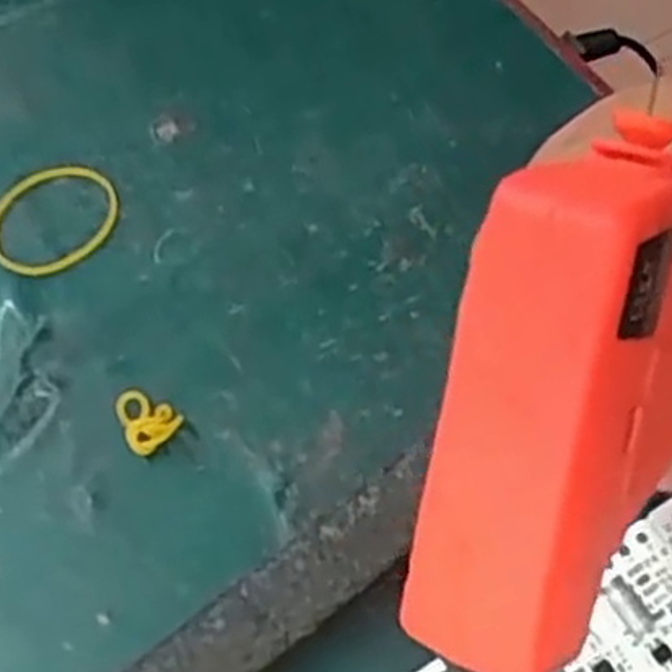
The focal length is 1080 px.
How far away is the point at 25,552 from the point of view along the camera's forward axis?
30.4 centimetres

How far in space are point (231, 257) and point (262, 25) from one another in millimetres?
118

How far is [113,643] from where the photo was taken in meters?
0.286

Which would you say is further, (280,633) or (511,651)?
(280,633)

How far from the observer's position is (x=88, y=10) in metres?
0.435

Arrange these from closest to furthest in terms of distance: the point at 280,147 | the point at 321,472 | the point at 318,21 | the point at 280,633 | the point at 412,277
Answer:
the point at 280,633, the point at 321,472, the point at 412,277, the point at 280,147, the point at 318,21

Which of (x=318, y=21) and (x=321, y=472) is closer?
(x=321, y=472)

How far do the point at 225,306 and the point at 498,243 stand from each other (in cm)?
17.6

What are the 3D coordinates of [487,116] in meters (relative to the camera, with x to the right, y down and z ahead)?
(0.053, -0.078, 0.373)

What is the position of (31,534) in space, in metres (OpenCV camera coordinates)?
(-0.084, 0.054, 0.307)

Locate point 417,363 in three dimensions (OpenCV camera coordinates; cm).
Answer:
(2.4, 0.8, 32.1)

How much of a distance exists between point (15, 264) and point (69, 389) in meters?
0.056

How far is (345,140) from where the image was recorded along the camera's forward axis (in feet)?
1.229

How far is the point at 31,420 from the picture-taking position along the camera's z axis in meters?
0.326

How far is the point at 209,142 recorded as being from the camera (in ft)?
1.251

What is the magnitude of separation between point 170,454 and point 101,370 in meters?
0.037

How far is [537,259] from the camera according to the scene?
0.554 ft

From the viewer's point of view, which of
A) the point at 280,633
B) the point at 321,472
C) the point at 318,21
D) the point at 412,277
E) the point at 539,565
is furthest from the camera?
the point at 318,21

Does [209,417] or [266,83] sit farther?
[266,83]

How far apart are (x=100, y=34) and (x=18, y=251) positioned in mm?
114

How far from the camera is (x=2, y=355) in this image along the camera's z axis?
1.111ft

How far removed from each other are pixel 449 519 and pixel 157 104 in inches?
10.28

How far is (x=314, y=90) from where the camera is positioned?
392 mm
